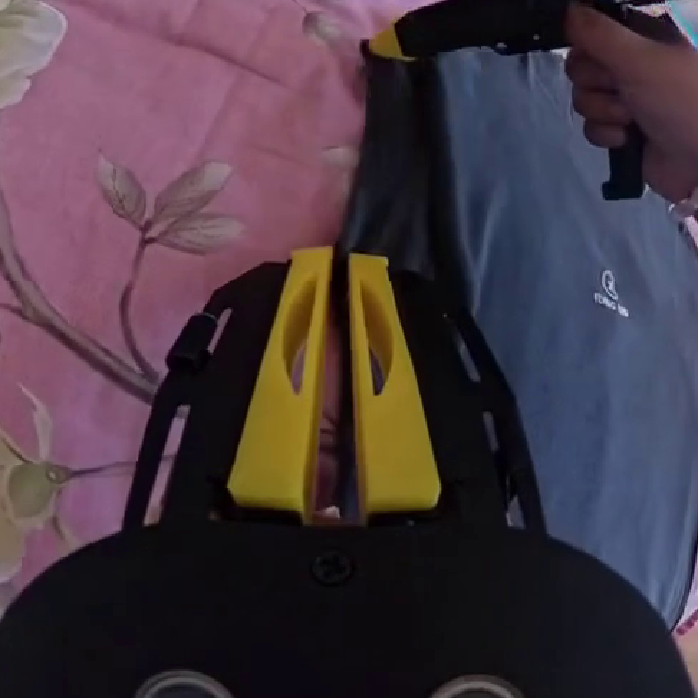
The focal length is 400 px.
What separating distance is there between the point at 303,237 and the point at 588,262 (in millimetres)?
241

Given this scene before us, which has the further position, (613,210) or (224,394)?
(613,210)

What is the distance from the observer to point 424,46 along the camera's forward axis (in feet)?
0.603

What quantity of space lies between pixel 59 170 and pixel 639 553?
1.625 ft

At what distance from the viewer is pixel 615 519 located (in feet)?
0.903

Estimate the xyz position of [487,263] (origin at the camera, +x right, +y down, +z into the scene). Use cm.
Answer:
(8.4, -4.9, 23.1)

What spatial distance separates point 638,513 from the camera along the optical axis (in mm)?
293

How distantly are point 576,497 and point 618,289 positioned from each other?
18.2 cm

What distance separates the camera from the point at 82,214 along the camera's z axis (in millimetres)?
140

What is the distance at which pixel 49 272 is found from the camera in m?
0.132

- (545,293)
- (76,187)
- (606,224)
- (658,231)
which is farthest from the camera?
(658,231)

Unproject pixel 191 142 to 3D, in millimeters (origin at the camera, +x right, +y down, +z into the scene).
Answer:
(-76, -94, 164)

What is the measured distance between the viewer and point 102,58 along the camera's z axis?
0.145 m

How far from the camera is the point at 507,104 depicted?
258 millimetres

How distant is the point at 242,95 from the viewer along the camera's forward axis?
177mm

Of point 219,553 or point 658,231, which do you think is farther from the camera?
point 658,231

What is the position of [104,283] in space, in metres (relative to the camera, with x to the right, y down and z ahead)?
(-0.097, -0.021, 0.142)

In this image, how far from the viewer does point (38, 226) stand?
0.427 ft

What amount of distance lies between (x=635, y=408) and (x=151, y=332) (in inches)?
14.15

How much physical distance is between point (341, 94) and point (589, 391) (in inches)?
10.43

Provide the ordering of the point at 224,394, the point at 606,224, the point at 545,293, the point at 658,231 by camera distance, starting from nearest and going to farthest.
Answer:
the point at 224,394, the point at 545,293, the point at 606,224, the point at 658,231

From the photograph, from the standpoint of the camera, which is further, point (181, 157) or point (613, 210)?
point (613, 210)

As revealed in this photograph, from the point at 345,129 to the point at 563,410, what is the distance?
0.742 ft
